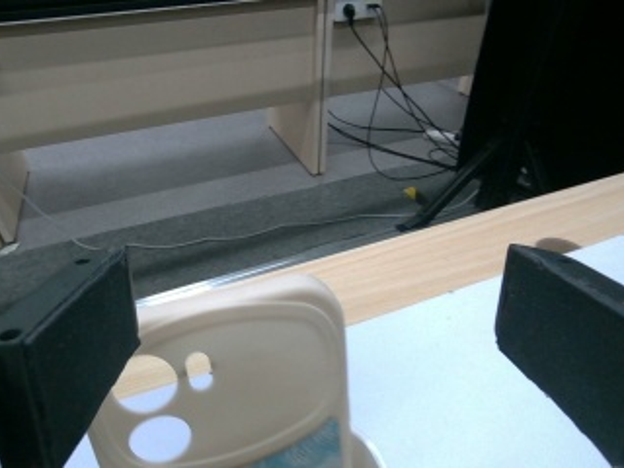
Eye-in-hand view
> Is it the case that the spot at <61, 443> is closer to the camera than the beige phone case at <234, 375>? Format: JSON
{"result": true}
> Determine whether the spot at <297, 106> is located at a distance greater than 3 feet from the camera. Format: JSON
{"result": true}
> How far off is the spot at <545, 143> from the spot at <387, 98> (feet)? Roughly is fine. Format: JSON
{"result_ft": 3}
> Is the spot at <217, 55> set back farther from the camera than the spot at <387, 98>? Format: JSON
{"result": false}
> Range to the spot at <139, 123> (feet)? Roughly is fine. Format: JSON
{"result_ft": 5}
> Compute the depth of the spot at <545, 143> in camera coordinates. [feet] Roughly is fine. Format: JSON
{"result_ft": 4}
